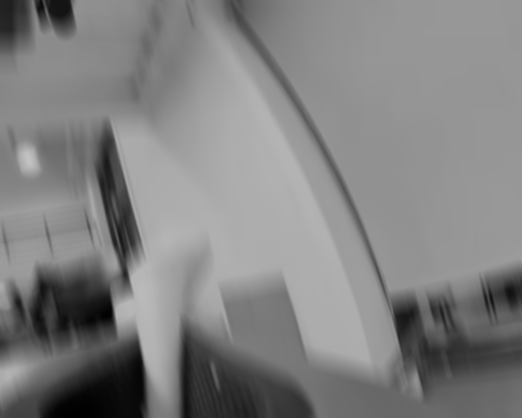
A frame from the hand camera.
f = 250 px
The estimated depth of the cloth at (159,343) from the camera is 0.08 m.
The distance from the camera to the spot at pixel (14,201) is 4.45 m.
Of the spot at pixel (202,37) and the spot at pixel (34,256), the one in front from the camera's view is the spot at pixel (202,37).
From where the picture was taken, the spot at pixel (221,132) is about 1.44 m away.
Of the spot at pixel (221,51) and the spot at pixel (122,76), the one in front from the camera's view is the spot at pixel (221,51).
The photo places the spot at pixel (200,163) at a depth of 1.65 m.
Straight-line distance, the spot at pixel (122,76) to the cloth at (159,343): 2.36 m.
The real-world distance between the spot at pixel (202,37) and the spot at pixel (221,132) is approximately 0.61 m.
